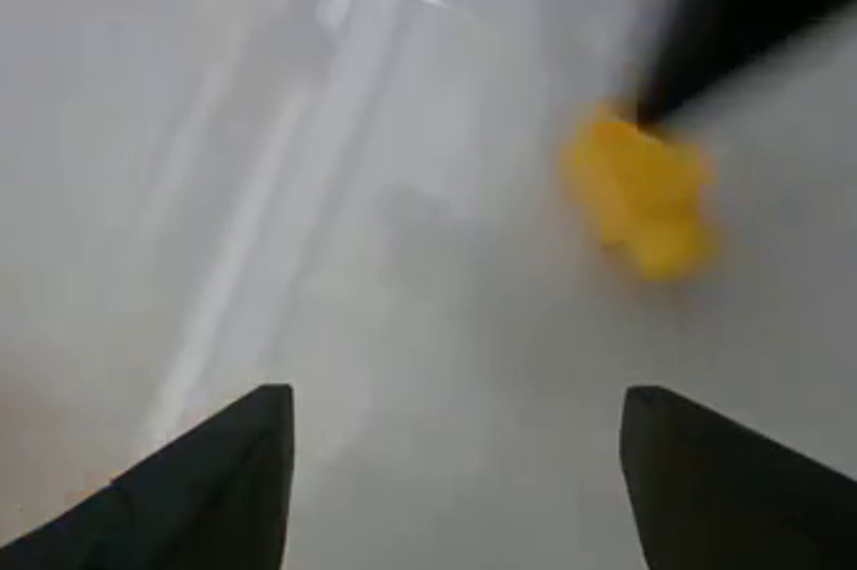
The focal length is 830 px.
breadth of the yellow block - 61 millimeters.
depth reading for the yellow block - 286 millimeters.
